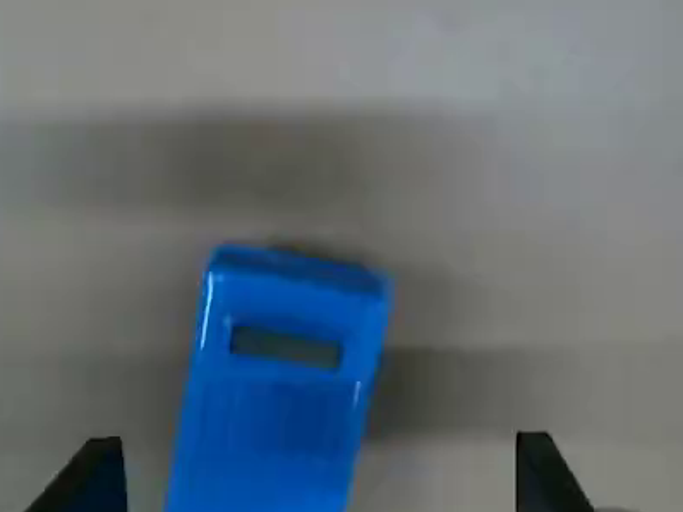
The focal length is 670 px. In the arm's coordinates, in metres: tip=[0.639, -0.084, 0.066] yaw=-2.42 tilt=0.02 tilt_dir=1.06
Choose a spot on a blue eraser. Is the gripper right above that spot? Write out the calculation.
Blue eraser: pixel (289, 323)
Spot straight below the gripper: (332, 396)
Offset right in the image ≈ -0.011 m
Offset up in the image ≈ 0.021 m
Image right, in the arm's axes = (cos(yaw), sin(yaw)) = (cos(-2.42), sin(-2.42)) = (-0.751, -0.661)
Image up, in the arm's axes = (-sin(yaw), cos(yaw)) = (0.661, -0.751)
Move = offset right · image right + offset up · image up = -0.011 · (-0.751, -0.661) + 0.021 · (0.661, -0.751) = (0.022, -0.009) m
Target = tip + move = (0.639, -0.084) + (0.022, -0.009) = (0.661, -0.093) m
Distance to move = √(0.022² + (-0.009)²) = 0.024 m
Lined up (within 0.02 m)? 0.024 ≥ 0.02, so no
